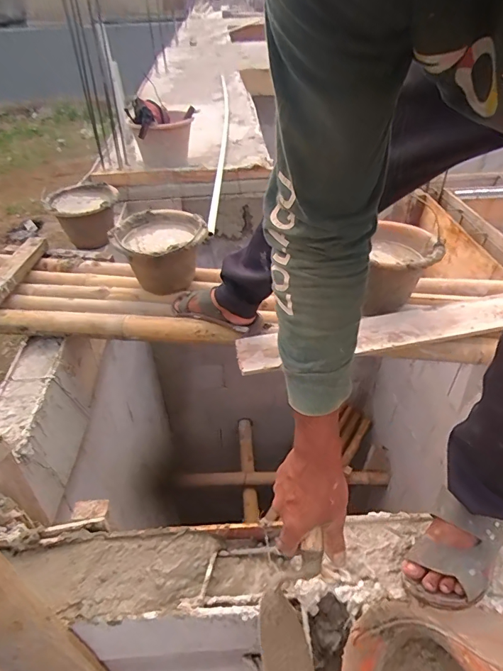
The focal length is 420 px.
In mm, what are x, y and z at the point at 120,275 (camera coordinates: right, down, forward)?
(-401, -185, 1286)

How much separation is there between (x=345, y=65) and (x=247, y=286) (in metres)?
0.656

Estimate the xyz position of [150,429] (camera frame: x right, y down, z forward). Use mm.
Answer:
(-530, 490, 2227)

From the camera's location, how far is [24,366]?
3.491 feet

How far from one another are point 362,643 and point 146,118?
1734mm

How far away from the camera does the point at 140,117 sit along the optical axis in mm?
1622

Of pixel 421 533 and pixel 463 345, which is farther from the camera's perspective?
pixel 463 345

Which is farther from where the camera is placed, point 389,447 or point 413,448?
point 389,447

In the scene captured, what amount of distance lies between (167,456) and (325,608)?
1867 millimetres

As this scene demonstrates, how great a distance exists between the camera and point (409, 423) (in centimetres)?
209.4

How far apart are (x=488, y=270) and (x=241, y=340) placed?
93.9 cm

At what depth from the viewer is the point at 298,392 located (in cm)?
42.0

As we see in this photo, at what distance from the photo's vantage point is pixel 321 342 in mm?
402

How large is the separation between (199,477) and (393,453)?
1.110 meters

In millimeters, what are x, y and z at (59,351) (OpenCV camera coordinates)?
(-508, 41, 1107)

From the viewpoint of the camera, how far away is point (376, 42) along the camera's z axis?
22.8 centimetres

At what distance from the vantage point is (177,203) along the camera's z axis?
1880 millimetres

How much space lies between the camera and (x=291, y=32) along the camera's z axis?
238 millimetres

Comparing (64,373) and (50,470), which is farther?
(64,373)

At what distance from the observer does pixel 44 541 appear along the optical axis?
0.707 m

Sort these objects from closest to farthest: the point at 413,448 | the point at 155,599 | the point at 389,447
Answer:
the point at 155,599 < the point at 413,448 < the point at 389,447

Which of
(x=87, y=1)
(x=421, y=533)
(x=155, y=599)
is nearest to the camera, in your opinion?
(x=155, y=599)

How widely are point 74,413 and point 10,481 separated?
1.059 feet
